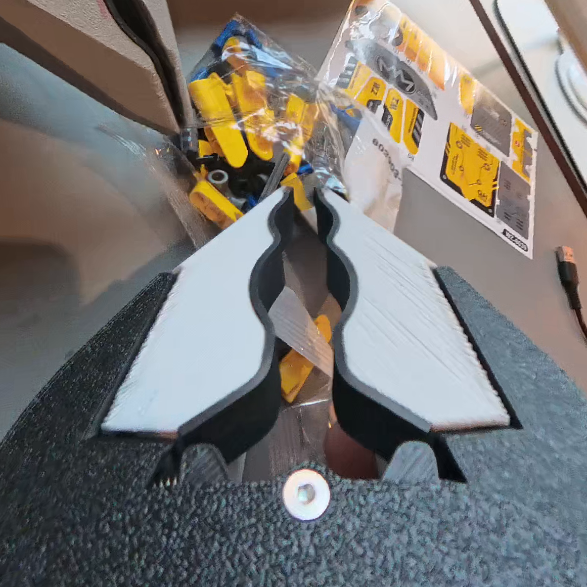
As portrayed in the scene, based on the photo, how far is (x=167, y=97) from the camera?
118 millimetres

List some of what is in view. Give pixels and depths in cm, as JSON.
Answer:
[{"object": "bag", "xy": [260, 117], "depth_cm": 16.1}]

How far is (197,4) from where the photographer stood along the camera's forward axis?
0.187m

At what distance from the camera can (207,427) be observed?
0.069 metres

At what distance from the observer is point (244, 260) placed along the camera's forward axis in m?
0.099

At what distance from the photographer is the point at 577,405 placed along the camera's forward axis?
0.069 m

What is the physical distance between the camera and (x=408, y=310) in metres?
0.086

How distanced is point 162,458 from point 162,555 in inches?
0.57

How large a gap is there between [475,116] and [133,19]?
260mm

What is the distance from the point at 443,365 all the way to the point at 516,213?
0.255 meters

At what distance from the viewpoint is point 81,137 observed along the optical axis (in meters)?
0.152

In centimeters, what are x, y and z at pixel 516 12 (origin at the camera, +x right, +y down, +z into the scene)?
(21.9, -27.5, 35.1)

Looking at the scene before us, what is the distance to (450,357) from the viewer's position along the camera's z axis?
0.252 feet

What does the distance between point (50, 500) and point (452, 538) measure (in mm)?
52

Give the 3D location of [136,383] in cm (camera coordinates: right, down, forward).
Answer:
(-2.7, 1.4, 7.4)
